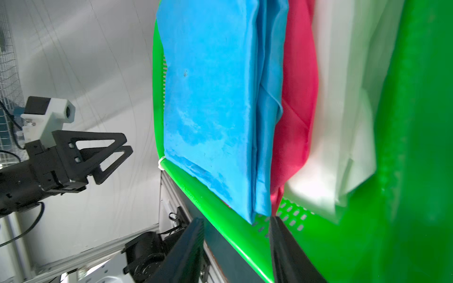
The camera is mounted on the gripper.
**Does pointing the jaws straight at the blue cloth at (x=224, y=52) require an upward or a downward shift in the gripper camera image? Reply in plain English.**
The answer is up.

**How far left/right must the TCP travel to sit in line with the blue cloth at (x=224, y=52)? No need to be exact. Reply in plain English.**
0.01 metres left or so.

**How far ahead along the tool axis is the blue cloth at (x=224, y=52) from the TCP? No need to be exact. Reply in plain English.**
About 0.09 metres along the axis.

